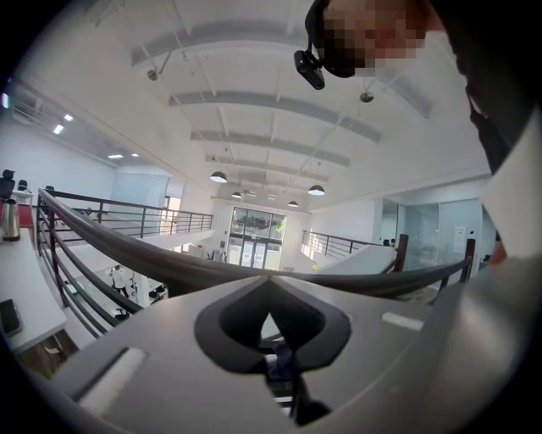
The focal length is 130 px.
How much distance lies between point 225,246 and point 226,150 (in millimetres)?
4616

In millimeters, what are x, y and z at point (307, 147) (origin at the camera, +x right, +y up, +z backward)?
(1025, 1852, -3153)

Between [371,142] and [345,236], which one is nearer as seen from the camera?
[371,142]

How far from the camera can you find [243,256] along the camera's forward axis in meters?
6.327

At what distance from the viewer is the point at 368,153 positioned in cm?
249.0

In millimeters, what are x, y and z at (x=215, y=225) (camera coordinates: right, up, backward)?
(-2742, -427, -6224)

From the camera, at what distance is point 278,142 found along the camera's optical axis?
10.303 feet

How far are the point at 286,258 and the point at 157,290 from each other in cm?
541.9

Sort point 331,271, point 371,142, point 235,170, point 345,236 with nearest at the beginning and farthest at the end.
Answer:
1. point 331,271
2. point 371,142
3. point 345,236
4. point 235,170

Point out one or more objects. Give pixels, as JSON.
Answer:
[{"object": "handrail", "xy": [168, 269]}]

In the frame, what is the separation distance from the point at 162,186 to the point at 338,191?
6.103 metres

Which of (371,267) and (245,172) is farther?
(245,172)

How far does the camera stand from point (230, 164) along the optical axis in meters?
4.346

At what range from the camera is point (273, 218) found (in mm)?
6427

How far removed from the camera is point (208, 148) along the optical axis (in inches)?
147.59

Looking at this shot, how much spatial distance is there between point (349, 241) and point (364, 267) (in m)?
1.607

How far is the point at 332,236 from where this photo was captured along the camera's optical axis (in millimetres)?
3994

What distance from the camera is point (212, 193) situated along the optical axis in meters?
5.879
